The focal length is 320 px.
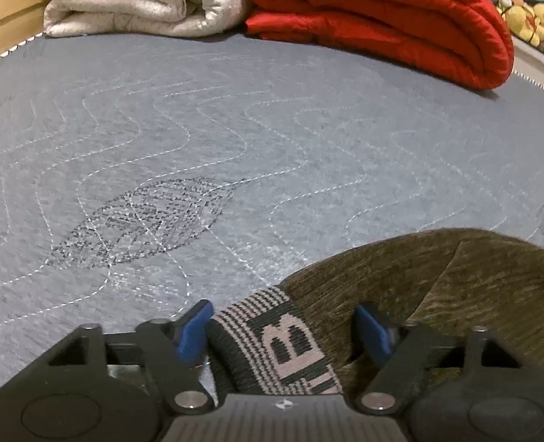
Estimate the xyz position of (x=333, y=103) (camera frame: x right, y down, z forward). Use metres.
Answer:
(0.078, -0.152, 0.387)

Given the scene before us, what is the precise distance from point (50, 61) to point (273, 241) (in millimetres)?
600

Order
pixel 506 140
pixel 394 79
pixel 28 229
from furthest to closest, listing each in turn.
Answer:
pixel 394 79, pixel 506 140, pixel 28 229

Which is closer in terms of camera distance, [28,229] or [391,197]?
[28,229]

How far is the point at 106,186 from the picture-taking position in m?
0.243

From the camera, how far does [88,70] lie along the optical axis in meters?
0.412

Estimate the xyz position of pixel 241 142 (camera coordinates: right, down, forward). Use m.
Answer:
(-0.030, -0.077, 0.303)

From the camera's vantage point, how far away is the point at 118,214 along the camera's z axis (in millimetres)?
224

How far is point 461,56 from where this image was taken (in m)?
0.506

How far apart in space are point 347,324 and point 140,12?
701 millimetres

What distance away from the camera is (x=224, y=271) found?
20.4cm

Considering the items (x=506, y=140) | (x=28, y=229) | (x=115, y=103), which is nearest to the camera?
(x=28, y=229)

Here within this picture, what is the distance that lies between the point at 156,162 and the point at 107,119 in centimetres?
11.2

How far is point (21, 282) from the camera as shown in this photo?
0.169 meters

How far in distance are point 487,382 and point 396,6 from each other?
2.060ft

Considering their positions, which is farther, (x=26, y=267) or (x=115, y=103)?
(x=115, y=103)

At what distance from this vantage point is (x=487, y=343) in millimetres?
76

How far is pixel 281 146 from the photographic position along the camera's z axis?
0.305 metres

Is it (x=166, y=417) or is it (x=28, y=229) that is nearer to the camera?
(x=166, y=417)

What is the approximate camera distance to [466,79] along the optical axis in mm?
536

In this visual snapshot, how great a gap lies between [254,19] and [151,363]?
64.8 cm

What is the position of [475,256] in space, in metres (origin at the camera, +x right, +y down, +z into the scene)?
(0.134, 0.023, 0.178)

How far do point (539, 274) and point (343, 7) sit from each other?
559mm
